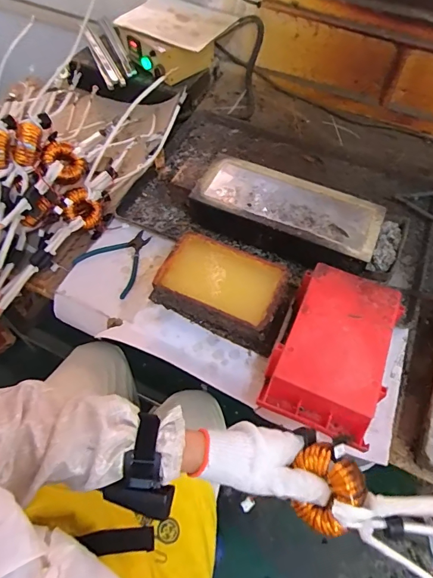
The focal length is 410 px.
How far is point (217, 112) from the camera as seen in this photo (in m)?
1.021

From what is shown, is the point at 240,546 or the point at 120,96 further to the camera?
the point at 240,546

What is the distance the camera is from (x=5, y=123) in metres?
0.734

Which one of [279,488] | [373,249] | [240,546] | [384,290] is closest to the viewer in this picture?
[279,488]

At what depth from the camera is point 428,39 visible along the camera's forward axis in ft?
2.876

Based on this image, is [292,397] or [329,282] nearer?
[292,397]

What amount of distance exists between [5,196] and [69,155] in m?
0.139

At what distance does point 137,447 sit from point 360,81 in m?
1.012

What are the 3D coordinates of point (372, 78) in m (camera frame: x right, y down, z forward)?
(0.391, -0.526, 0.990)

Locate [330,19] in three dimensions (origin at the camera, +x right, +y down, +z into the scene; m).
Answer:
(0.269, -0.638, 0.933)

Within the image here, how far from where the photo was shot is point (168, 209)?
2.772 ft

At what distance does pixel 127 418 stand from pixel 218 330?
1.003 ft

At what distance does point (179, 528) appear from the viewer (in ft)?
1.821

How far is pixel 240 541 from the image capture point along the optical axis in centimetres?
118.8

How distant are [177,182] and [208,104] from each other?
16.46 inches

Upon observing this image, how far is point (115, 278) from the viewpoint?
2.483ft

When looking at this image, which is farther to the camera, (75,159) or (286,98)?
(286,98)

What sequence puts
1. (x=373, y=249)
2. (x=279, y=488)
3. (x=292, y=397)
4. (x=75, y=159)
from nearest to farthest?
(x=279, y=488) < (x=292, y=397) < (x=373, y=249) < (x=75, y=159)

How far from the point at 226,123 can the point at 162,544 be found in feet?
2.892

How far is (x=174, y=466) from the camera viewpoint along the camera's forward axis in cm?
41.1

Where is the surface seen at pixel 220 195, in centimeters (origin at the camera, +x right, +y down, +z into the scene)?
(0.7, -17.6, 76.2)

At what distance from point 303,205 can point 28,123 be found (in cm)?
52.5

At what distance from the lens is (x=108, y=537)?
45.7 cm
